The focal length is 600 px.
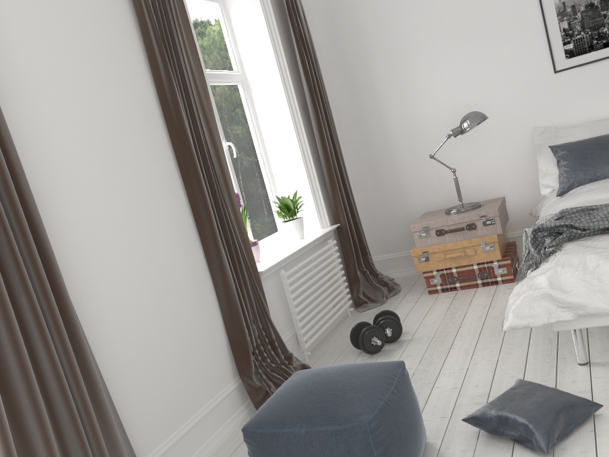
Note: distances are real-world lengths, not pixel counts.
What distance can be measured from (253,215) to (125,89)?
5.61ft

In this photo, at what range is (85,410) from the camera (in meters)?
2.07

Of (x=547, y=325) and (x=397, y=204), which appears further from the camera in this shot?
(x=397, y=204)

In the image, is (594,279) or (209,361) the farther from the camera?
(209,361)

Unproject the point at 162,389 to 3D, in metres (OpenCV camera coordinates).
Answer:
(-0.64, 0.73, 2.70)

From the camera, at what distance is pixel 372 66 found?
504 cm

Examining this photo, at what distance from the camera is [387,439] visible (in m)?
2.02

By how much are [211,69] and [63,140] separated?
199 centimetres

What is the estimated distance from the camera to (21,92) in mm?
2325

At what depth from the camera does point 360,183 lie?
5306mm

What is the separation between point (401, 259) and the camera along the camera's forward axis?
5295 millimetres

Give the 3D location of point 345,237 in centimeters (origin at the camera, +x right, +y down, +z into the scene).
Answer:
(32, 7, 469)

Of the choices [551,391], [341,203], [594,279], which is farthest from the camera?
[341,203]

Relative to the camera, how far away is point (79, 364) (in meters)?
2.17

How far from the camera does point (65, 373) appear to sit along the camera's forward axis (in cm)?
207

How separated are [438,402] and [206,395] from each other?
1129 mm

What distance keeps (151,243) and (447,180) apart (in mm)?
2933

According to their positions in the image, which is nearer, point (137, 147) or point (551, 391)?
point (551, 391)

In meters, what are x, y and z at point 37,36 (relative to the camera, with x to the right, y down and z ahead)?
(-1.08, -0.78, 2.45)

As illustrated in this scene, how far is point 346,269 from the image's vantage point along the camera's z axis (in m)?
4.70

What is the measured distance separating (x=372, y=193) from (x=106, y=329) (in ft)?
10.6

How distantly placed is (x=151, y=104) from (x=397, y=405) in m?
1.89

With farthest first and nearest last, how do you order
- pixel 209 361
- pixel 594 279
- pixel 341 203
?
1. pixel 341 203
2. pixel 209 361
3. pixel 594 279
